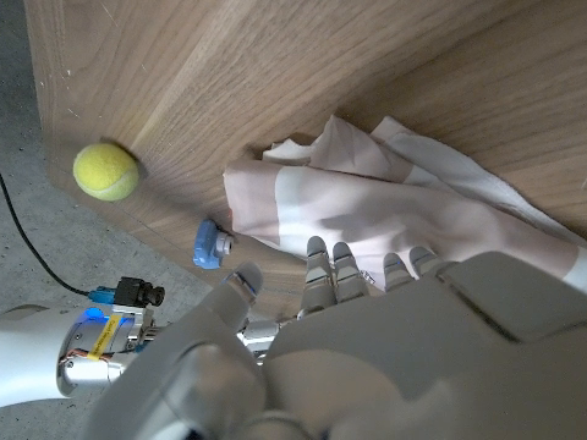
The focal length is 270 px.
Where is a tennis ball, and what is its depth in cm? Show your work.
Pixel: (103, 166)
Edges: (85, 191), (125, 152)
Span in pixels = sqrt((125 - 85)^2 + (191 - 152)^2) = 56 px
Physical span ≈ 7.7 cm
Distance = focal length * physical span / span in pixels = 270 * 7.7 / 56 = 37.1 cm
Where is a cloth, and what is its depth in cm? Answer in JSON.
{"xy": [383, 191], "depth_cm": 16.9}
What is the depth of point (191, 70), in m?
0.21
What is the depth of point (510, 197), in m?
0.18
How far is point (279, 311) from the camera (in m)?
0.82
